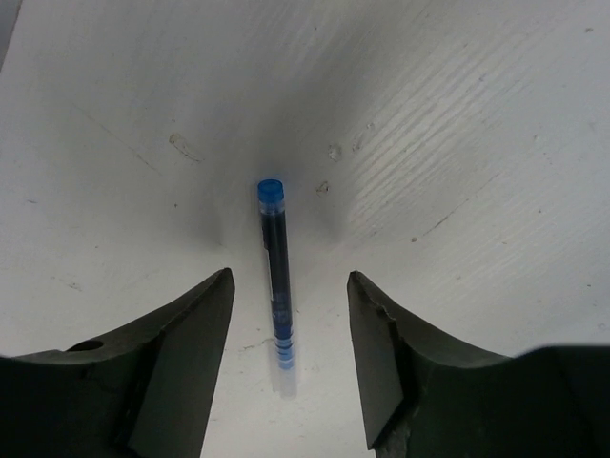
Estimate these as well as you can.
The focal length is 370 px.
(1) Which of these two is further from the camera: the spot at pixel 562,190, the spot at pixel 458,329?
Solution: spot at pixel 458,329
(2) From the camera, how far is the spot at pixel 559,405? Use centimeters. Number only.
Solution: 3.1
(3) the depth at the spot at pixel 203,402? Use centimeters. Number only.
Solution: 10.3
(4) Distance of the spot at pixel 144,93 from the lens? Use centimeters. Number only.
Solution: 11.9
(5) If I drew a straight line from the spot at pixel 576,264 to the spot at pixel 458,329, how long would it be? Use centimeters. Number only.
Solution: 6.3
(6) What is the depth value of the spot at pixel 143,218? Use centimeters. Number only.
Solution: 14.8
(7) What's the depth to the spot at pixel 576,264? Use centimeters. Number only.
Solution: 17.1
